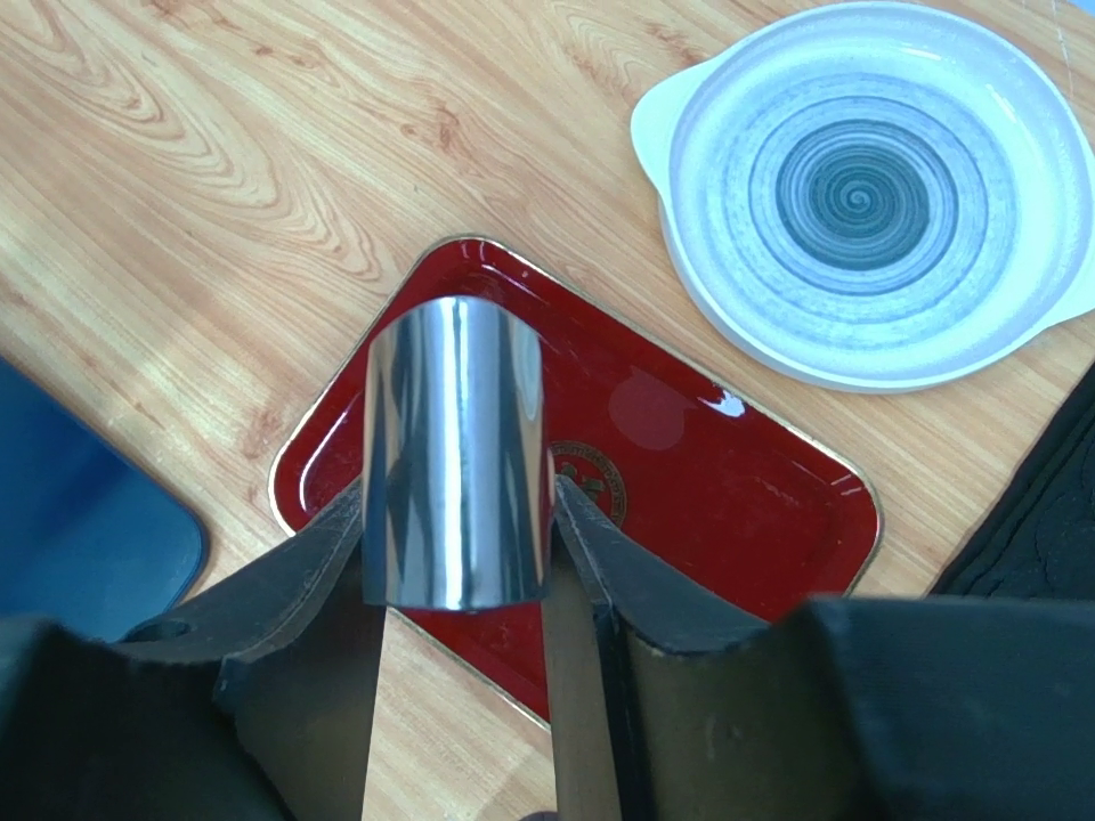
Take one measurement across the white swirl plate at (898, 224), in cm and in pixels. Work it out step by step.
Actual size ≈ 18.9 cm
Edges: (690, 294), (1062, 97)
Apparent size = √((1062 - 690)² + (294 - 97)²) = 421 px
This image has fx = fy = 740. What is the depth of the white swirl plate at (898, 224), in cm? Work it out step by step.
Depth = focal length · actual size / apparent size = 740 · 18.9 / 421 = 33.2 cm
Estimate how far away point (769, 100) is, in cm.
35.7
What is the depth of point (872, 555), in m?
0.312
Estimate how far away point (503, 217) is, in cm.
37.1
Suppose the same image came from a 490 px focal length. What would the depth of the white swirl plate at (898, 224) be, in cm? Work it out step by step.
Depth = focal length · actual size / apparent size = 490 · 18.9 / 421 = 22.0 cm
